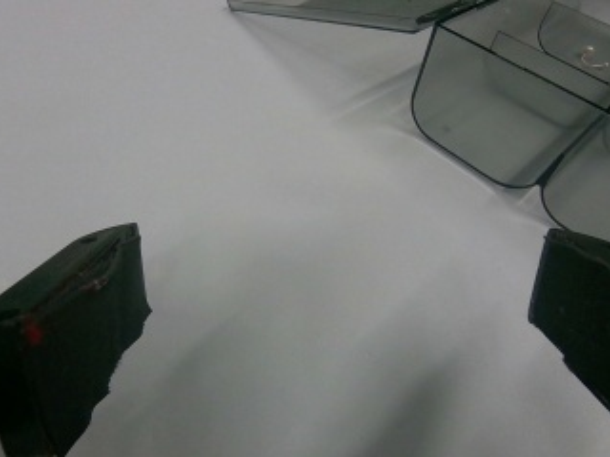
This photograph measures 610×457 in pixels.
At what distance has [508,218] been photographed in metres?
0.154

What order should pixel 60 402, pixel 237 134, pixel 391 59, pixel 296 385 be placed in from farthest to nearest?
pixel 391 59, pixel 237 134, pixel 296 385, pixel 60 402

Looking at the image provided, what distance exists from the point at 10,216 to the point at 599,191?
205 millimetres

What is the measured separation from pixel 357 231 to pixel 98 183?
92 mm

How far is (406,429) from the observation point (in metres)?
0.105

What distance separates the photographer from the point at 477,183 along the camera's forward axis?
163mm

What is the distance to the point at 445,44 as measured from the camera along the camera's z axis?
0.148 metres

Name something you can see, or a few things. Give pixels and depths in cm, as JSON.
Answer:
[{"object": "similar hook", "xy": [593, 58], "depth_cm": 23.7}]

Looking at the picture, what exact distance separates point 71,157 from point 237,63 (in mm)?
89

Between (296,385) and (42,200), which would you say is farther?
(42,200)

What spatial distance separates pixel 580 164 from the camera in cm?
14.7

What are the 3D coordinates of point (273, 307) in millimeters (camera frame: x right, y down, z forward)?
(-9, 23, 122)

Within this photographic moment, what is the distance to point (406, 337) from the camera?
0.120m

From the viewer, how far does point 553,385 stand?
11.6 centimetres

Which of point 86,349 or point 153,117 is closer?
point 86,349

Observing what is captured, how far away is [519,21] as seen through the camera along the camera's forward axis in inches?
9.11

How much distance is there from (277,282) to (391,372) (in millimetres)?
42

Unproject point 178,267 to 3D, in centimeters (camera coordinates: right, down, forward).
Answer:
(-3.9, 1.2, 12.7)
